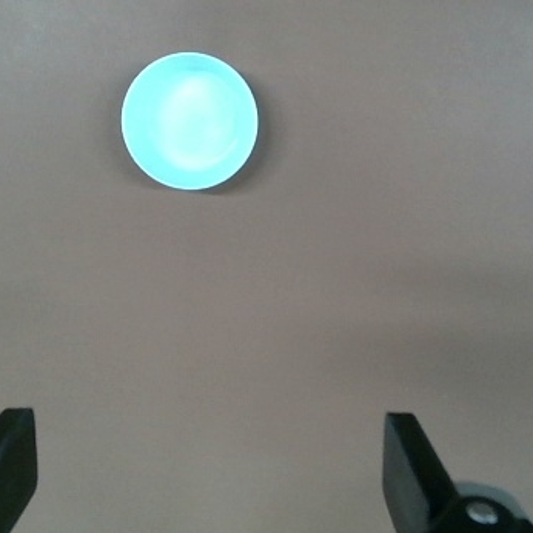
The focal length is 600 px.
Q: State the gripper-frame displacement from the fingertips to the light blue bowl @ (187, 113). Give it in cm.
A: left 4.9, up 10.3 and forward 41.0
